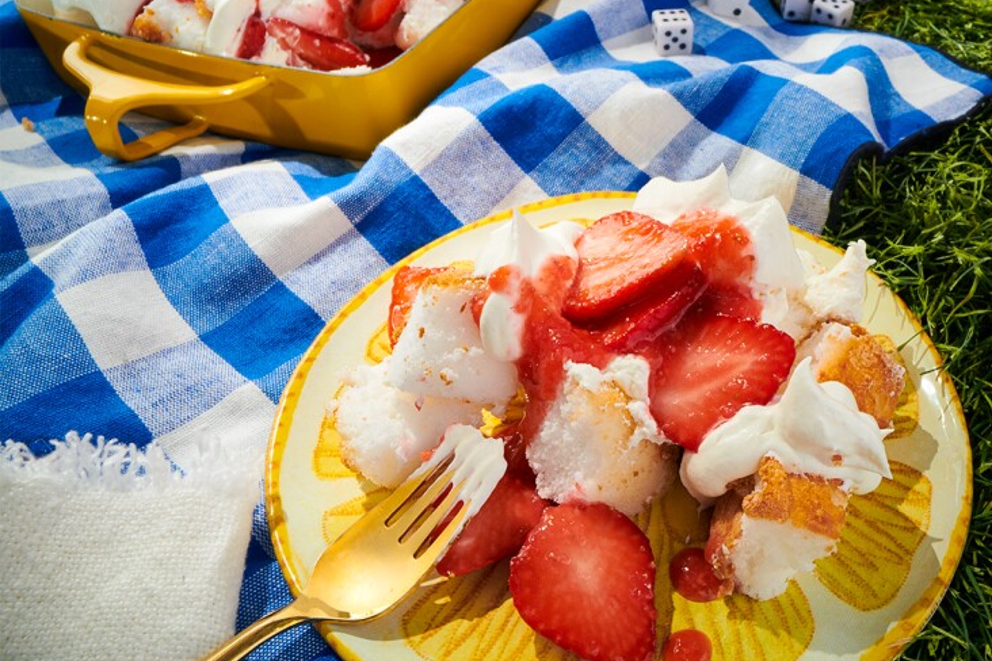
Depth reading at the gold baking dish located at (304,90)? Answer in a sentence. -> I'd say 67.8 cm.
Need to know how long the red strawberry located at (714,373) is before moving on. Answer in a sentence. -> That's around 5.1 cm.
Give me the width of the red strawberry located at (714,373), please. Tell me briefly. -> Roughly 3.5 cm.
What's the distance to the red strawberry located at (714,373) from the camera position? Answer in a sentence. -> Its depth is about 51.2 cm.
